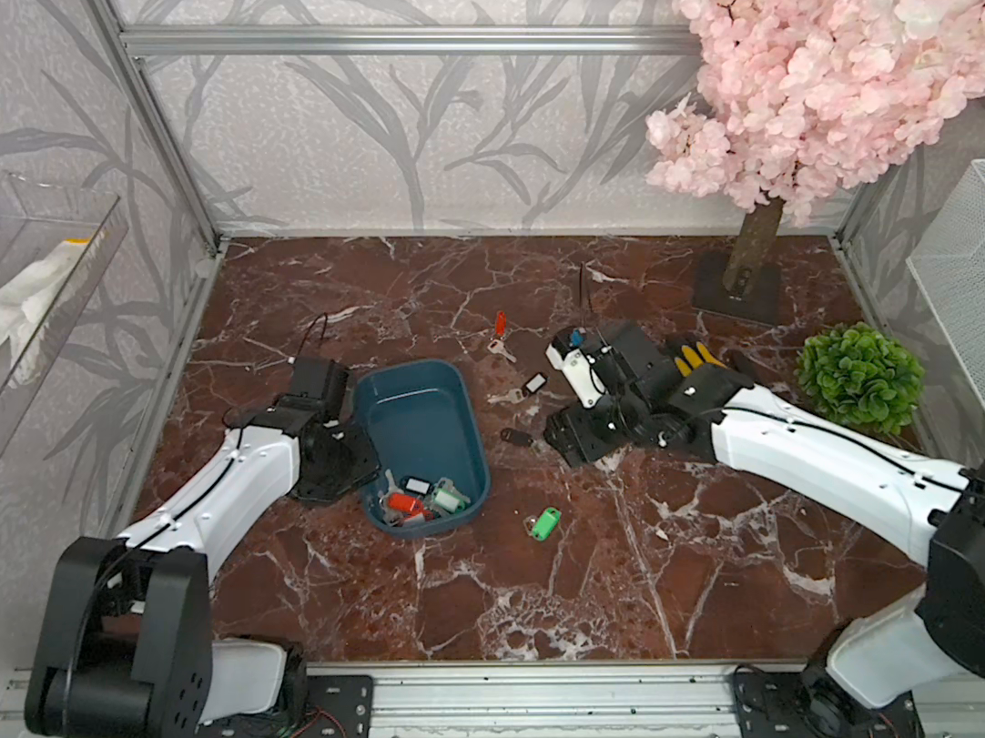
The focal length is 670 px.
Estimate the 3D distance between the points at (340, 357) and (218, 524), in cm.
57.1
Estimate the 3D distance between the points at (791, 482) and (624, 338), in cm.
19.2
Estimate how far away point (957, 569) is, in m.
0.427
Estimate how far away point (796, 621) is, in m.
0.817
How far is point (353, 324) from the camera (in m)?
1.102
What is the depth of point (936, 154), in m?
1.038
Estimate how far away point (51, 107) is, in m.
0.852
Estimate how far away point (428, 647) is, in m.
0.798
